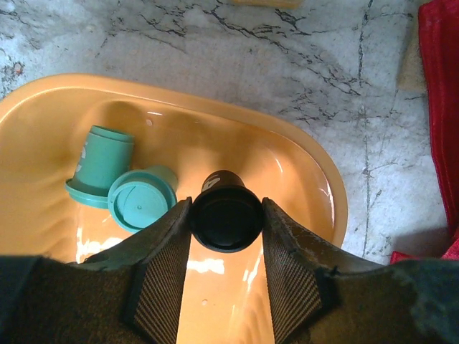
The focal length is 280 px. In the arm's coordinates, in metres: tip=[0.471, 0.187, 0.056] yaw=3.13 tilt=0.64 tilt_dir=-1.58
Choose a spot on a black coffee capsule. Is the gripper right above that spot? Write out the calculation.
Black coffee capsule: pixel (225, 218)
Going straight down, the gripper lands at: (220, 207)
Error right in the picture ≈ 0.003 m
Error up in the picture ≈ 0.001 m
Picture right, in the arm's axes = (cos(yaw), sin(yaw)) = (cos(3.13), sin(3.13)) = (-1.000, 0.012)
Picture up, in the arm's axes = (-sin(yaw), cos(yaw)) = (-0.012, -1.000)
Move = error right · picture right + error up · picture up = 0.003 · (-1.000, 0.012) + 0.001 · (-0.012, -1.000) = (-0.003, -0.001) m
New position = tip + move = (0.471, 0.187) + (-0.003, -0.001) = (0.468, 0.186) m
Length of the move = √((-0.003)² + (-0.001)²) = 0.003 m
Lined up (within 0.02 m)? 0.003 < 0.02, so yes
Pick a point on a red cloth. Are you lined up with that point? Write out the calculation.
Red cloth: pixel (441, 107)
Going straight down, the gripper lands at: (220, 207)
Error right in the picture ≈ 0.131 m
Error up in the picture ≈ 0.051 m
Picture right, in the arm's axes = (cos(yaw), sin(yaw)) = (cos(3.13), sin(3.13)) = (-1.000, 0.012)
Picture up, in the arm's axes = (-sin(yaw), cos(yaw)) = (-0.012, -1.000)
Move = error right · picture right + error up · picture up = 0.131 · (-1.000, 0.012) + 0.051 · (-0.012, -1.000) = (-0.132, -0.049) m
New position = tip + move = (0.471, 0.187) + (-0.132, -0.049) = (0.339, 0.138) m
Length of the move = √((-0.132)² + (-0.049)²) = 0.141 m
Lined up (within 0.02 m)? 0.141 ≥ 0.02, so no
